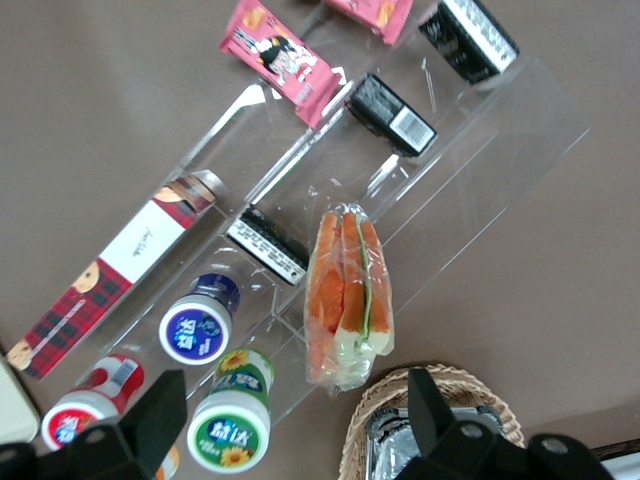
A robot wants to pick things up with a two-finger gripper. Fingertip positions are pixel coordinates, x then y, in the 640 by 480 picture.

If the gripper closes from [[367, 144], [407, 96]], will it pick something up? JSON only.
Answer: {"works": true}

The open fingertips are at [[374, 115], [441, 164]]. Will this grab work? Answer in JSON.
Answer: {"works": false, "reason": "finger_hits_object"}

